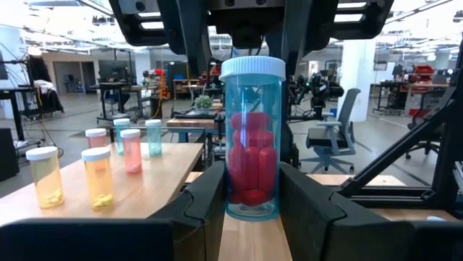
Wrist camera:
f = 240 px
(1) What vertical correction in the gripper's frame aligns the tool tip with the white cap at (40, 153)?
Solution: down by 4.6 centimeters
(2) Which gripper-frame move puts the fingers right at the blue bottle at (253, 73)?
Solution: left by 0.2 centimeters; up by 4.5 centimeters; back by 0.0 centimeters
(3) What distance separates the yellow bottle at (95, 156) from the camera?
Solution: ~23.2 centimeters
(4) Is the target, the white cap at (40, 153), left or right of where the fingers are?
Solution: left
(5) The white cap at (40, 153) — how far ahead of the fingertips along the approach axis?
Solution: ~11.8 centimeters
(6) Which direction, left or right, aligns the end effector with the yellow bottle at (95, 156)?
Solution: left
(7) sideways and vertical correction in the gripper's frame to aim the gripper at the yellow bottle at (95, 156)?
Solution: left by 14.7 centimeters; down by 4.6 centimeters
